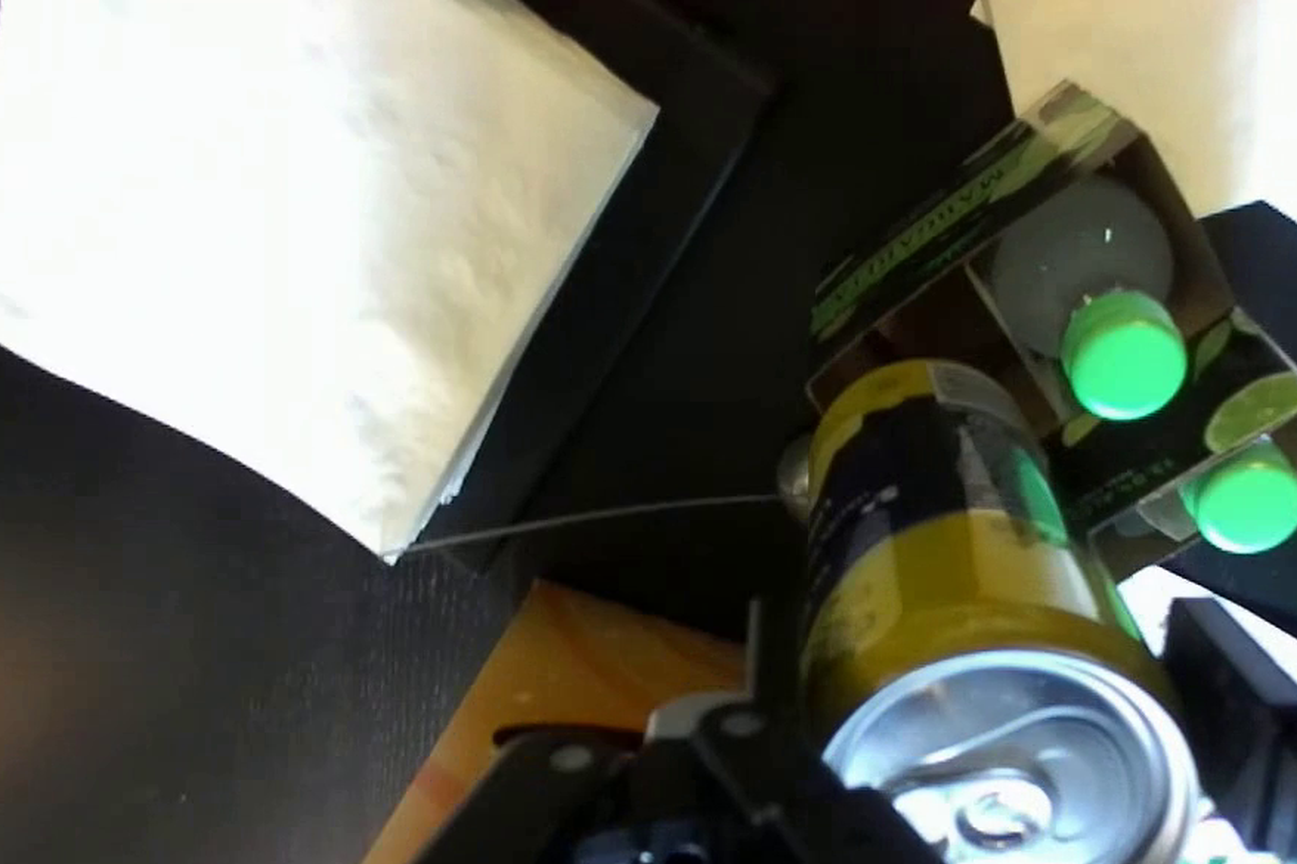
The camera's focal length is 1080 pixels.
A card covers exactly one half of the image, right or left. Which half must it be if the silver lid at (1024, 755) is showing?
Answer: left
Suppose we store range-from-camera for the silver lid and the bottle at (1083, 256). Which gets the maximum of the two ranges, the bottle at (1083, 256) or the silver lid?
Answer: the bottle
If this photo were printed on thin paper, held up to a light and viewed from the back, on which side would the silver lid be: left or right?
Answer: left
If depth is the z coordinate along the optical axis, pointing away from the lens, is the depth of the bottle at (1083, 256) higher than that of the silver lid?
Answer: yes
